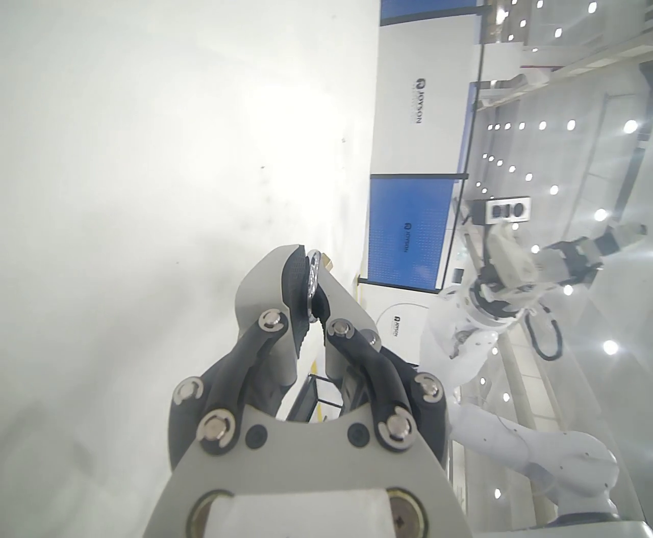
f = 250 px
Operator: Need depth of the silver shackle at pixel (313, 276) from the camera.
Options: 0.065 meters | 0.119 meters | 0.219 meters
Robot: 0.119 meters
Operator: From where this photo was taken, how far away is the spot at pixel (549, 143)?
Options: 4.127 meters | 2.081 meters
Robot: 4.127 meters
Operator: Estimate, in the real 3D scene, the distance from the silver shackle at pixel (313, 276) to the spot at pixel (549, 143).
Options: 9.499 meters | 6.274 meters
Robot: 6.274 meters
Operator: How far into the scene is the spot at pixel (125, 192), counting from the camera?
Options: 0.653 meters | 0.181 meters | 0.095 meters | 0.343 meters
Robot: 0.095 meters
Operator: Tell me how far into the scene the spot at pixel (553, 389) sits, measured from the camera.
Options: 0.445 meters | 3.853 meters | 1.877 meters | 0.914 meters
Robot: 3.853 meters
